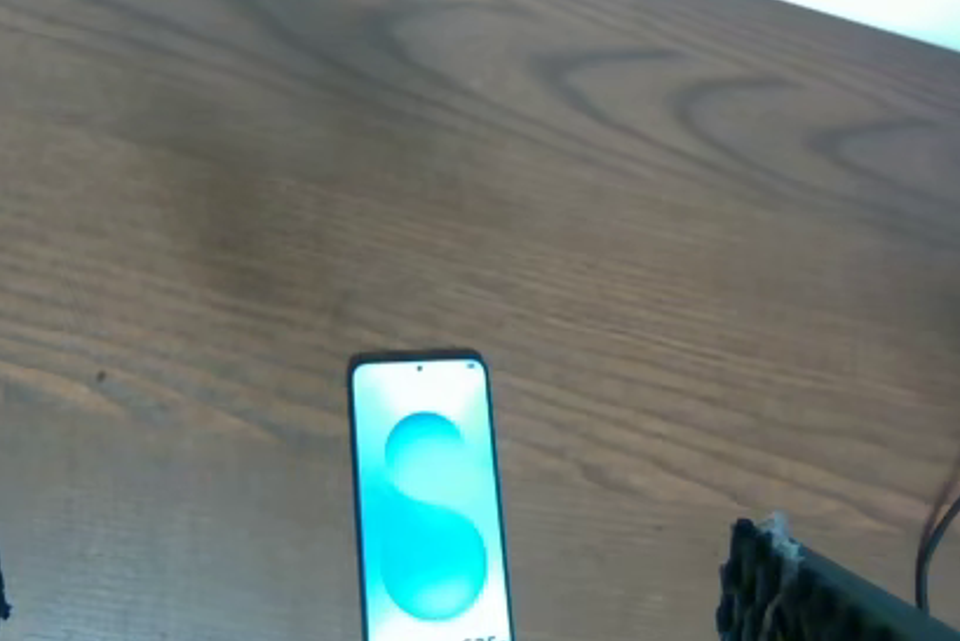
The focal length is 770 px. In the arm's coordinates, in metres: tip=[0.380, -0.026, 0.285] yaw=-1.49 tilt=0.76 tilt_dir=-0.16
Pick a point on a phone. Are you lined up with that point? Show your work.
Phone: pixel (433, 545)
Going straight down, the gripper lands at: (227, 534)
Gap right in the image ≈ 0.101 m
Gap up in the image ≈ -0.004 m
Image right, in the arm's axes = (cos(yaw), sin(yaw)) = (cos(-1.49), sin(-1.49)) = (0.081, -0.997)
Image up, in the arm's axes = (-sin(yaw), cos(yaw)) = (0.997, 0.081)
Move = gap right · image right + gap up · image up = 0.101 · (0.081, -0.997) + (-0.004) · (0.997, 0.081) = (0.004, -0.101) m
Goal = tip + move = (0.380, -0.026) + (0.004, -0.101) = (0.384, -0.127) m
Distance to move = √(0.004² + (-0.101)²) = 0.101 m
Lined up (within 0.02 m)? 0.101 ≥ 0.02, so no
